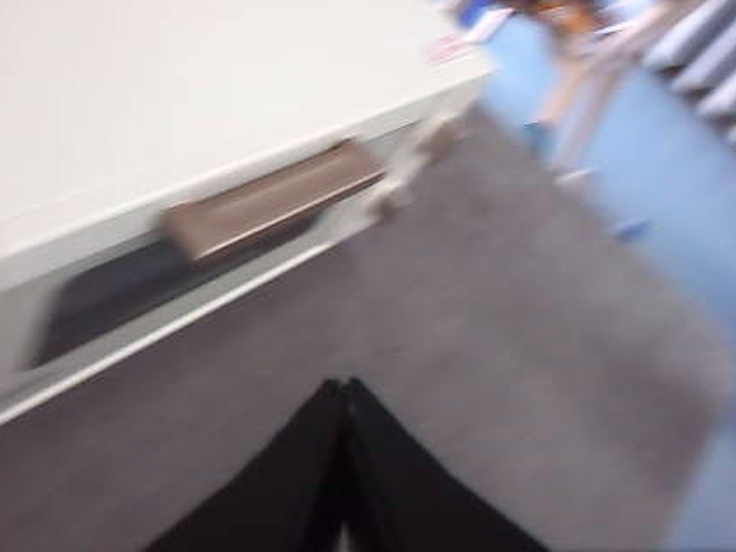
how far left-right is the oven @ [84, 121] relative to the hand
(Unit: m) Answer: Estimate: 0.105 m left.
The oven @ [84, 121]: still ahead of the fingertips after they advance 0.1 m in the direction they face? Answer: yes
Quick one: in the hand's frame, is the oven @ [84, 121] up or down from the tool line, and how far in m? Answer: Approximately 0.005 m up.
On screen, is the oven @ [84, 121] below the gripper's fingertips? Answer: No.
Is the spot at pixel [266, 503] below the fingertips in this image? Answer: Yes.
